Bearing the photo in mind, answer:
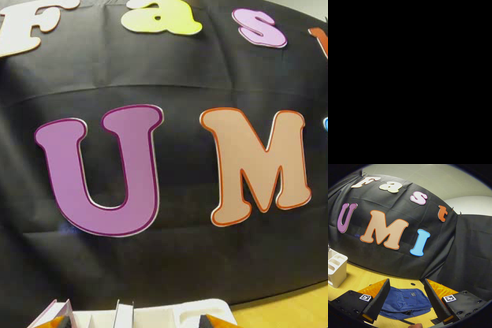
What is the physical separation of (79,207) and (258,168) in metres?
0.433

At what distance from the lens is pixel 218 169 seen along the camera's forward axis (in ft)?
1.875

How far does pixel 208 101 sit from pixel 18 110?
449mm

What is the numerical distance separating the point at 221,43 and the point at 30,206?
0.696 meters

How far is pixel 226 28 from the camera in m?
0.655

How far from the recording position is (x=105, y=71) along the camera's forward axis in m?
0.569

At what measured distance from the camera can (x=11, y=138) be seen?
510mm

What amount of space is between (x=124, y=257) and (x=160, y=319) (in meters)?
0.195

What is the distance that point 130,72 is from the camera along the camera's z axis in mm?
576

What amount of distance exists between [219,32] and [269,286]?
0.839 meters

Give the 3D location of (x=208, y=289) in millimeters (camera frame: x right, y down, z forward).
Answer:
(127, 365, 579)

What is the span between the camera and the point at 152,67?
587 millimetres

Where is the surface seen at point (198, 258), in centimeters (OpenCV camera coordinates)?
(8.9, 25.6, 57.4)

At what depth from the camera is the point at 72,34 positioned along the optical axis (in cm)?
59.5

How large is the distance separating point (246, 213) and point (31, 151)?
533mm

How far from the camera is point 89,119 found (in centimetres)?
54.1

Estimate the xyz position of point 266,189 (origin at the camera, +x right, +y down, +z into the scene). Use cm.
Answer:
(25.7, 6.2, 59.1)

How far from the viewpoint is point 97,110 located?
54.6 cm
